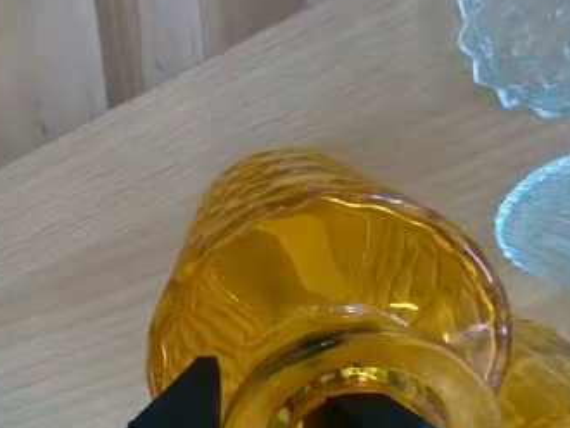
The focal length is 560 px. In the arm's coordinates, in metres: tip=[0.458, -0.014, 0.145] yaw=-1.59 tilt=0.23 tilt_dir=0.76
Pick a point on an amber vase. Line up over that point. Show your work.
Amber vase: pixel (327, 378)
Spot straight below the gripper: (262, 377)
Error right in the picture ≈ 0.012 m
Error up in the picture ≈ 0.007 m
Picture right, in the arm's axes = (cos(yaw), sin(yaw)) = (cos(-1.59), sin(-1.59)) = (-0.019, -1.000)
Picture up, in the arm's axes = (-sin(yaw), cos(yaw)) = (1.000, -0.019)
Move = error right * picture right + error up * picture up = 0.012 * (-0.019, -1.000) + 0.007 * (1.000, -0.019) = (0.007, -0.012) m
New position = tip + move = (0.458, -0.014) + (0.007, -0.012) = (0.465, -0.026) m
Distance to move = sqrt(0.007^2 + (-0.012)^2) = 0.014 m
Lined up before the move (within 0.02 m)? 0.014 < 0.02, so yes
